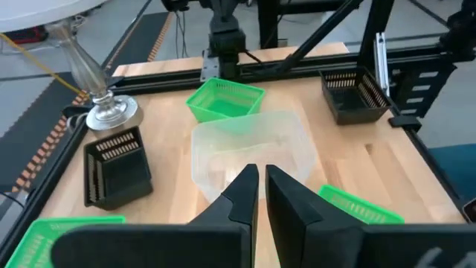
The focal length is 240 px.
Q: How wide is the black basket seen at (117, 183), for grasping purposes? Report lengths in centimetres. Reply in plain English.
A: The black basket seen at (117, 183) is roughly 11.8cm across.
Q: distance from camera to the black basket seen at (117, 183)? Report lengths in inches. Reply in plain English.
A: The distance from the camera to the black basket seen at (117, 183) is 18.8in.
